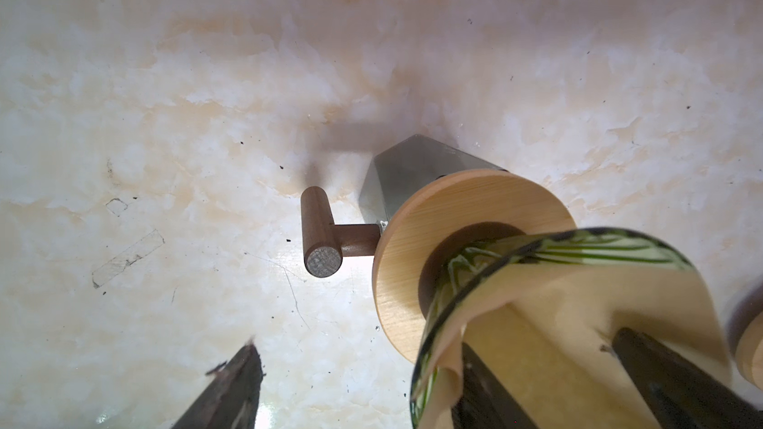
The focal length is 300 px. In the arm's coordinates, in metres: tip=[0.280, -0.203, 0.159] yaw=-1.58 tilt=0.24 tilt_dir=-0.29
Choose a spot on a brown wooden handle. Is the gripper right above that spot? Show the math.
Brown wooden handle: at (333, 241)
Where the gripper would land: (340, 271)
Offset right in the picture ≈ -0.003 m
Offset up in the picture ≈ 0.013 m
Picture right, in the arm's axes = (cos(yaw), sin(yaw)) = (cos(-1.58), sin(-1.58)) = (-0.009, -1.000)
Picture up, in the arm's axes = (-sin(yaw), cos(yaw)) = (1.000, -0.009)
Move = offset right * picture right + offset up * picture up = -0.003 * (-0.009, -1.000) + 0.013 * (1.000, -0.009) = (0.013, 0.003) m
New position = tip + move = (0.280, -0.203) + (0.013, 0.003) = (0.293, -0.200) m
Length of the move = sqrt(0.013^2 + 0.003^2) = 0.013 m
Lined up (within 0.02 m)? 0.013 < 0.02, so yes
